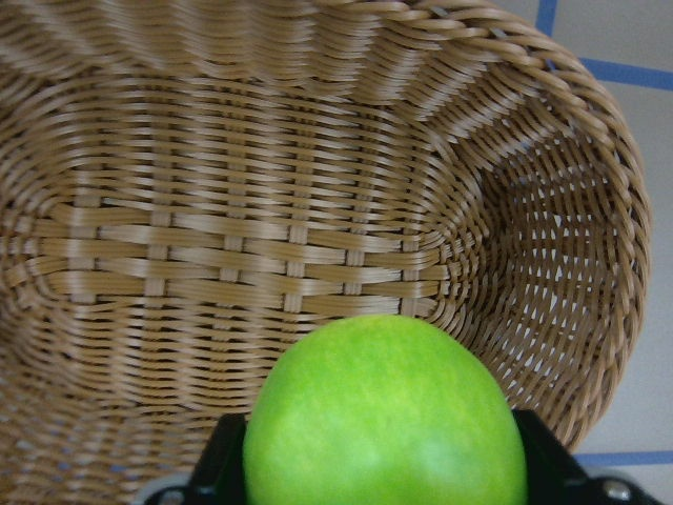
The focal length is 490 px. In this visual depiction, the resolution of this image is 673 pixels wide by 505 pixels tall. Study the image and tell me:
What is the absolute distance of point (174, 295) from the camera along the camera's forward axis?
0.24 meters

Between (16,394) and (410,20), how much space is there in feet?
0.78

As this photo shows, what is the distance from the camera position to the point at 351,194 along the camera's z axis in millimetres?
248

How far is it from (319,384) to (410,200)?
0.452ft

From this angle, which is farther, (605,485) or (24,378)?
(24,378)

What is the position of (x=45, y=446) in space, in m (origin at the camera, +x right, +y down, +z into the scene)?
(-0.131, 0.086, 0.217)

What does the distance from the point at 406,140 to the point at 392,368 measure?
0.14 metres

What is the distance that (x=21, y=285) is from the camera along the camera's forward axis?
23.0 cm

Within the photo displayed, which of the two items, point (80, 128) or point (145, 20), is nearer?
point (145, 20)

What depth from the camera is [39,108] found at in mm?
215

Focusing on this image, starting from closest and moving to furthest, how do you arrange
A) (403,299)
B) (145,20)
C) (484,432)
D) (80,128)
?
(484,432) → (145,20) → (80,128) → (403,299)

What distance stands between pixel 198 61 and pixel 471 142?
13.7 cm

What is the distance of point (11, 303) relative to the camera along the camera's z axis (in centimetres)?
23.1

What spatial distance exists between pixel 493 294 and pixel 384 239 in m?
0.07

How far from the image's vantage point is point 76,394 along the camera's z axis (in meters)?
0.24

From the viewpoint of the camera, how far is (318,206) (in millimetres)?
246

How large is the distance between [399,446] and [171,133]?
171 millimetres

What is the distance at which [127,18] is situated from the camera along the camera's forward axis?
0.605 feet

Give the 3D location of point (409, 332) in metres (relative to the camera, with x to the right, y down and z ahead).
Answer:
(0.022, 0.024, 0.152)

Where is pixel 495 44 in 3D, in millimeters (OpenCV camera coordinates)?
(59, -79, 183)

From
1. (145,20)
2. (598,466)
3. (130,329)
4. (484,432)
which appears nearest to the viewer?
(484,432)

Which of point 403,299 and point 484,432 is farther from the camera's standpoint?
point 403,299

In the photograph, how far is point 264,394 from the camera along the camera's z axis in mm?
148

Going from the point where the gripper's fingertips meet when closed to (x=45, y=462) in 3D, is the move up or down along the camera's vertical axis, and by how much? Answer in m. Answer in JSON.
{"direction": "down", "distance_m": 0.034}

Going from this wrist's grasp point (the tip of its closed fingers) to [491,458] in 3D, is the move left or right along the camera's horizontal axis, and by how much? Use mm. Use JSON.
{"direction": "right", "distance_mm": 28}

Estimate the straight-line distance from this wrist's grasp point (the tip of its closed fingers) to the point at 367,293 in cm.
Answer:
10.6

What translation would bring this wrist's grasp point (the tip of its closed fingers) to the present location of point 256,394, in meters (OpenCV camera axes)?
(-0.056, 0.017, 0.100)
